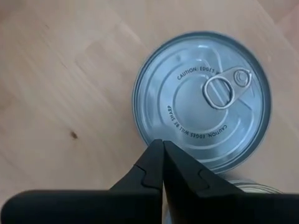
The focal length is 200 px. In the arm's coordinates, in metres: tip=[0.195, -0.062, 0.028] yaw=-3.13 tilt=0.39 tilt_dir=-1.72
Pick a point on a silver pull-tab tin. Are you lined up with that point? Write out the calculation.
Silver pull-tab tin: at (202, 99)
Going straight down, the gripper lands at: (156, 138)
Error right in the picture ≈ 0.033 m
Error up in the picture ≈ 0.029 m
Picture right, in the arm's axes = (cos(yaw), sin(yaw)) = (cos(-3.13), sin(-3.13)) = (-1.000, -0.012)
Picture up, in the arm's axes = (-sin(yaw), cos(yaw)) = (0.012, -1.000)
Move = error right × picture right + error up × picture up = 0.033 × (-1.000, -0.012) + 0.029 × (0.012, -1.000) = (-0.033, -0.029) m
New position = tip + move = (0.195, -0.062) + (-0.033, -0.029) = (0.162, -0.091) m
Distance to move = √((-0.033)² + (-0.029)²) = 0.044 m
Lined up (within 0.02 m)? 0.044 ≥ 0.02, so no
